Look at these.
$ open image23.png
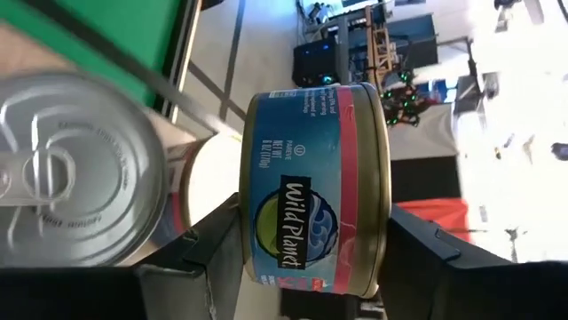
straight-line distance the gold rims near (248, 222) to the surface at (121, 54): 11cm
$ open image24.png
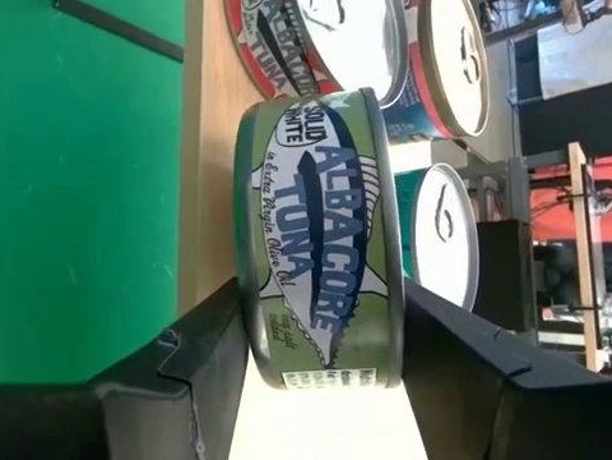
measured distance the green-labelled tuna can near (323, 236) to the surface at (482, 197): 315cm
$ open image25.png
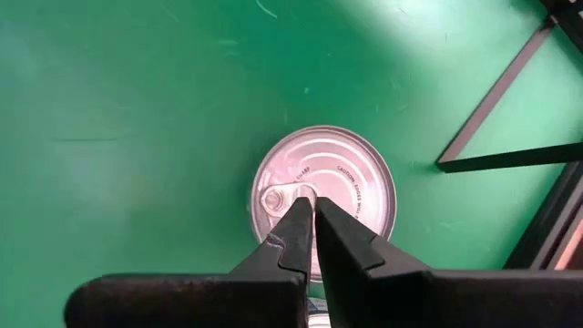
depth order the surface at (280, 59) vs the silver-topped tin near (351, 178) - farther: the surface at (280, 59)
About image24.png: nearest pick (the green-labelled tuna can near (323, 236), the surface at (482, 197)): the green-labelled tuna can near (323, 236)
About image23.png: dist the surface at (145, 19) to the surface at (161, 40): 3cm
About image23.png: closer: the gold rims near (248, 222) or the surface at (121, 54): the gold rims near (248, 222)
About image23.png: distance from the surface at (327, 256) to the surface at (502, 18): 477cm
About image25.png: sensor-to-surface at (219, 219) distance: 18cm
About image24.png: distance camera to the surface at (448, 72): 21cm
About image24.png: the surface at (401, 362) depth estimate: 9cm
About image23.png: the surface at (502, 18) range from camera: 357cm
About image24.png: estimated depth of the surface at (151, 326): 28cm
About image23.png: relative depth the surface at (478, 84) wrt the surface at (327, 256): 380cm
